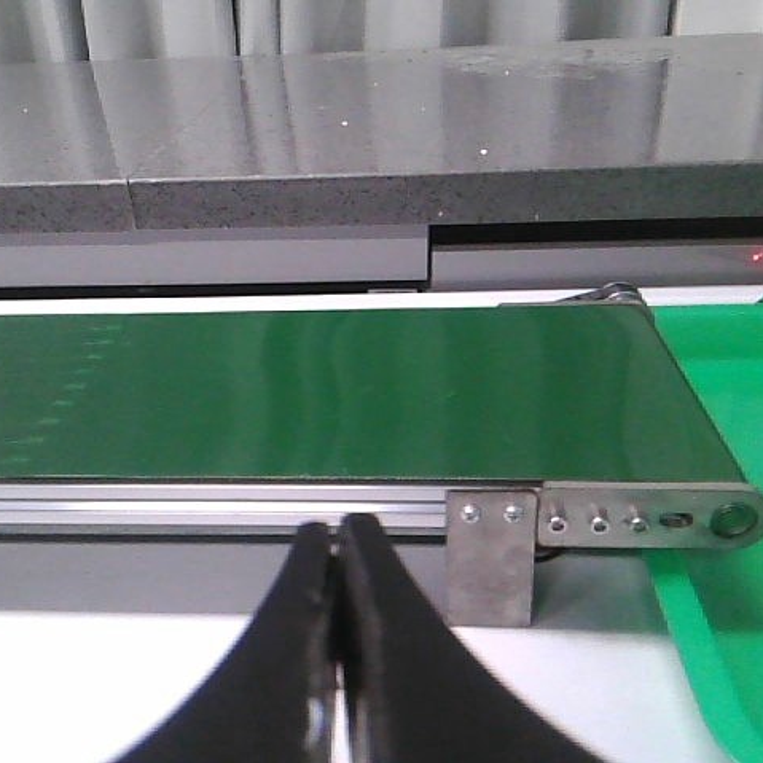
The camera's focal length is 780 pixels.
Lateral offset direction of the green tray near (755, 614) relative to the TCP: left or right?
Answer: right
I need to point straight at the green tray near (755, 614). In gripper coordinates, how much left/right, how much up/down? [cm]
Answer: 16.5cm to the right, then 13.3cm down
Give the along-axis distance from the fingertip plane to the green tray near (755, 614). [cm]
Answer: ~16.3cm
